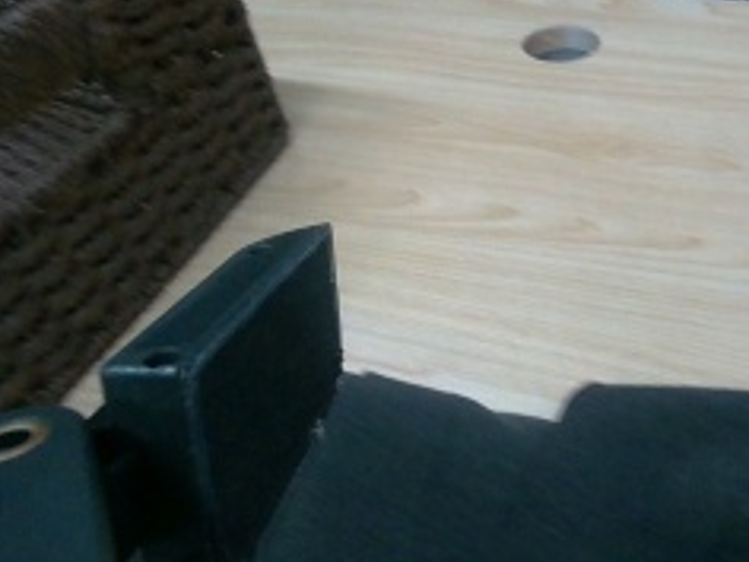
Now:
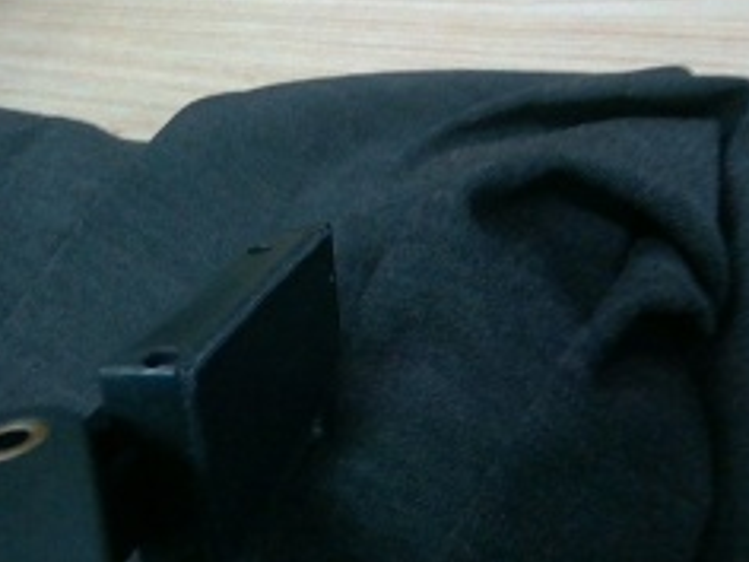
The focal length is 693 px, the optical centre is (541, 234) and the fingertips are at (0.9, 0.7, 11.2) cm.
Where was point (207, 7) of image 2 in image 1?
[473, 259]
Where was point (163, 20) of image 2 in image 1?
[439, 268]
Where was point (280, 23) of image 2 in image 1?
[537, 281]
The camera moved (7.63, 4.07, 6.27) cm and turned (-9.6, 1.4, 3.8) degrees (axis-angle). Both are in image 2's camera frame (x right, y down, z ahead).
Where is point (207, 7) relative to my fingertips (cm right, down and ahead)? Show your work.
In image 1: (473, 259)
Lens distortion: small
Without the rotation = (473, 259) rotated by (9.6, -1.4, -3.8) degrees = (453, 147)
Shift in x = 453 - 207 = 246 px
Pixels from centre = 453 - 541 = -88 px
Depth = (focal length × move right - pixels from centre × move ahead) / shift = (693 × 7.63 - (-88) × 6.27) / 246 = (5287.59 - (-551.76)) / 246 = 5839.35 / 246 = 23.7 cm
Right of the camera = (x - centre x) × depth / focal length = (207 - 541) × 23.7 / 693 = -11.4 cm
Down from the camera = (y - centre y) × depth / focal length = (7 - 234) × 23.7 / 693 = -7.8 cm
From the fingertips = (right, down, depth) - fingertips = (-11.4, -7.8, 23.7) - (0.9, 0.7, 11.2) = (-12.3, -8.5, 12.5) cm
Would the fingertips close on that exact spot? no
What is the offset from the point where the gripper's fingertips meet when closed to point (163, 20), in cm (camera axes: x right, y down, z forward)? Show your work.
In image 1: (439, 268)
Lens distortion: small
Without the rotation = (439, 268) rotated by (9.6, -1.4, -3.8) degrees = (420, 159)
Shift in x = 420 - 163 = 257 px
Pixels from centre = 420 - 541 = -121 px
Depth = (focal length × move right - pixels from centre × move ahead) / shift = (693 × 7.63 - (-121) × 6.27) / 257 = (5287.59 - (-758.67)) / 257 = 6046.26 / 257 = 23.5 cm
Right of the camera = (x - centre x) × depth / focal length = (163 - 541) × 23.5 / 693 = -12.8 cm
Down from the camera = (y - centre y) × depth / focal length = (20 - 234) × 23.5 / 693 = -7.3 cm
From the fingertips = (right, down, depth) - fingertips = (-12.8, -7.3, 23.5) - (0.9, 0.7, 11.2) = (-13.7, -8.0, 12.3) cm
Would the fingertips close on that exact spot? no
